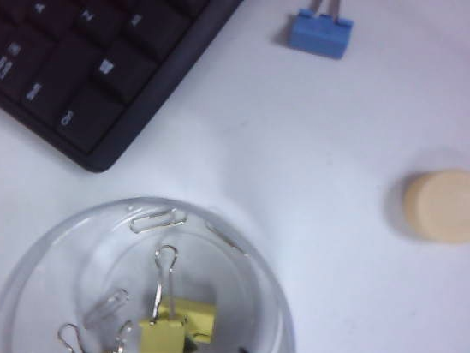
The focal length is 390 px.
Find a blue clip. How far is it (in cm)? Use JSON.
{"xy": [322, 34], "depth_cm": 17.5}
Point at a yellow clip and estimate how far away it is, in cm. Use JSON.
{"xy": [199, 313], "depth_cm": 17.6}
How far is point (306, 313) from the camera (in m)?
0.180
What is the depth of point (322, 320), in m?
0.180
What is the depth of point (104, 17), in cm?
16.9
